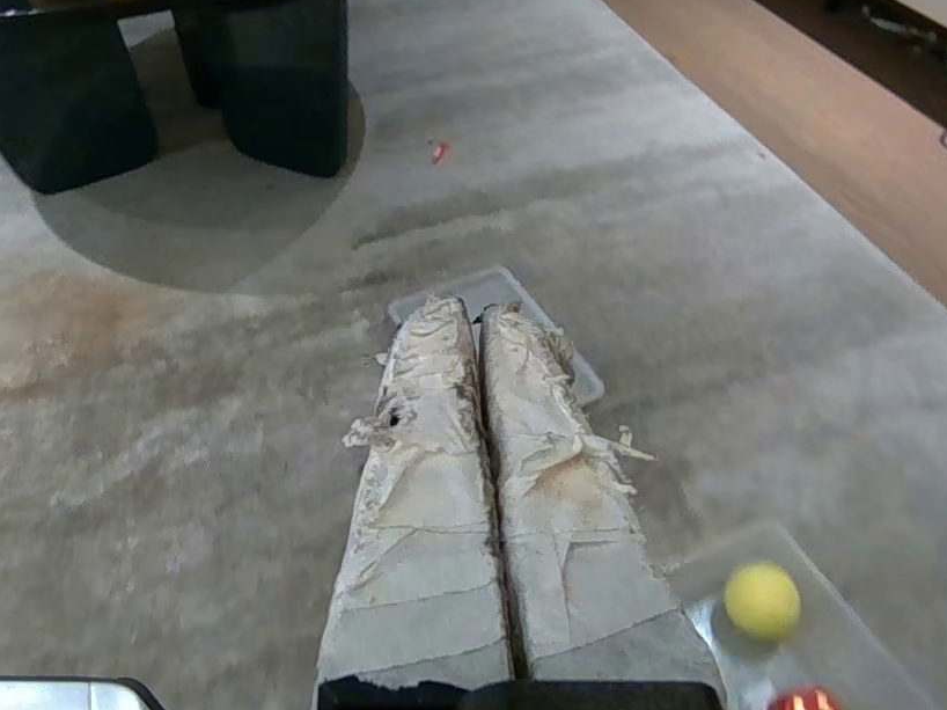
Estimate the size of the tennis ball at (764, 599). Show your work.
Actual span ≈ 6.8 cm
Endpoints: (737, 627), (789, 576)
Apparent span = √((789 - 737)² + (627 - 576)²) = 73 px
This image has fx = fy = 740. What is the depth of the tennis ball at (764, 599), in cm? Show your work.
Distance from the camera = focal length · actual span / apparent span = 740 · 6.8 / 73 = 68.9 cm
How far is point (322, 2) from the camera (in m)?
1.018
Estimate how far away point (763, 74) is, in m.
1.425
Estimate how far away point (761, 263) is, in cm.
106.3
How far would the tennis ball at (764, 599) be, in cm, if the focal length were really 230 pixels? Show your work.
Distance from the camera = focal length · actual span / apparent span = 230 · 6.8 / 73 = 21.4 cm
